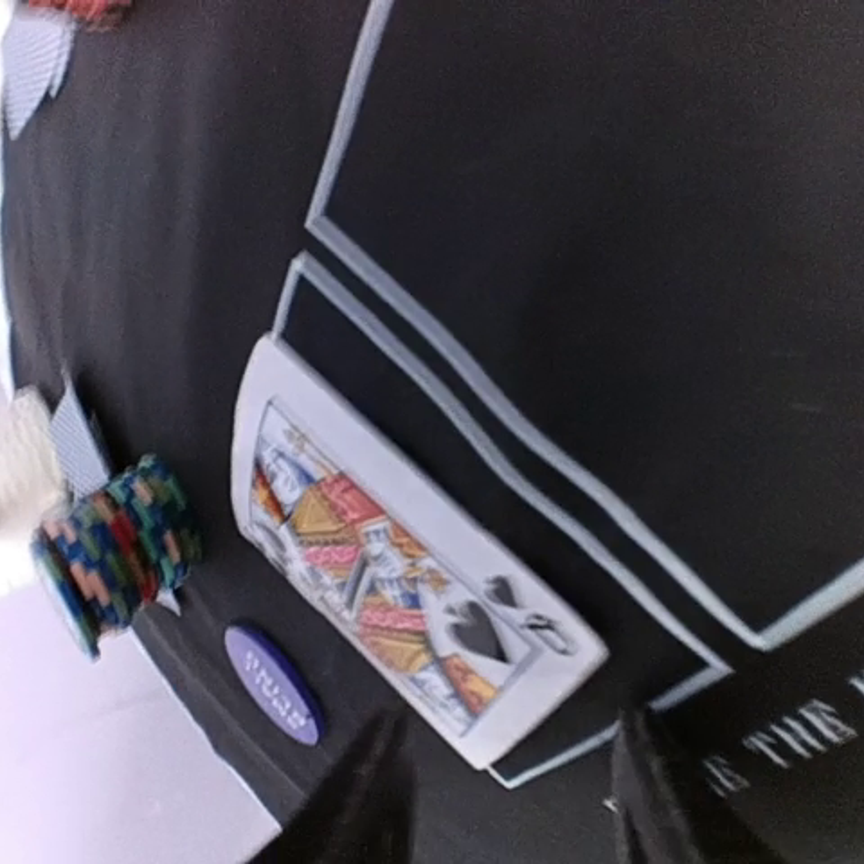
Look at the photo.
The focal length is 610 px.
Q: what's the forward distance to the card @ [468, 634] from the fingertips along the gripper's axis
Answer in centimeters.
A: About 1.6 cm.
